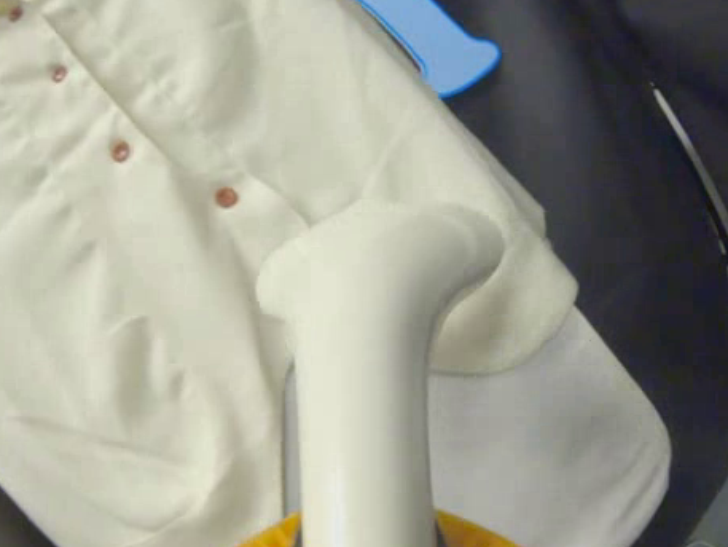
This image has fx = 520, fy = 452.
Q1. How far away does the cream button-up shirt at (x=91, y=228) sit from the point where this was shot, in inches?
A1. 11.9 in

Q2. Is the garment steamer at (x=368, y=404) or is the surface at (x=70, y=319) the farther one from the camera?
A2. The surface at (x=70, y=319)

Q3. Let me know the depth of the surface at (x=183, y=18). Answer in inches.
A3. 13.2 in

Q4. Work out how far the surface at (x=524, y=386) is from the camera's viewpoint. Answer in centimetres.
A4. 29.9 cm

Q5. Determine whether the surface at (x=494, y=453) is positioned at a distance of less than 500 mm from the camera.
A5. Yes

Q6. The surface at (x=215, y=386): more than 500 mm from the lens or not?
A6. No

